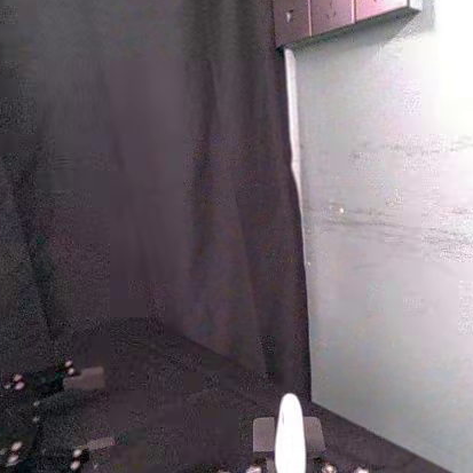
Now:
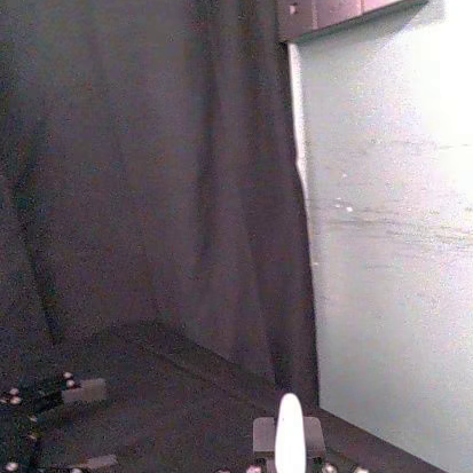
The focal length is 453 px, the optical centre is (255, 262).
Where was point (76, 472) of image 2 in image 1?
[77, 452]
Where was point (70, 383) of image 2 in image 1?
[71, 370]
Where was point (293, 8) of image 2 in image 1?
[289, 15]
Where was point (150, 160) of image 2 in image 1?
[149, 159]
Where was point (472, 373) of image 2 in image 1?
[459, 371]
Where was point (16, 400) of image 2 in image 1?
[20, 385]
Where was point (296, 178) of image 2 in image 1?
[290, 179]
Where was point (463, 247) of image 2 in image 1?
[452, 249]
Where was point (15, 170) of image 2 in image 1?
[16, 166]
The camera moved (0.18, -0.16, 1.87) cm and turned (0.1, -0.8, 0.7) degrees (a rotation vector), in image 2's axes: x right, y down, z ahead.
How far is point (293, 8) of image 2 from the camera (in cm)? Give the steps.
In image 1: (289, 15)
Lens distortion: small
Without the rotation = (289, 15) rotated by (-0.1, 0.8, -0.7) degrees = (292, 15)
Shift in y = 15 - 8 = 7 px, too small to triangulate
Estimated depth ≈ 74.4 cm
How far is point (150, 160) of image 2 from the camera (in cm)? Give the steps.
In image 1: (149, 159)
Lens distortion: small
Without the rotation = (149, 159) rotated by (-0.1, 0.8, -0.7) degrees = (154, 161)
Shift in x = 154 - 150 = 4 px, too small to triangulate
Estimated depth ≈ 78.6 cm
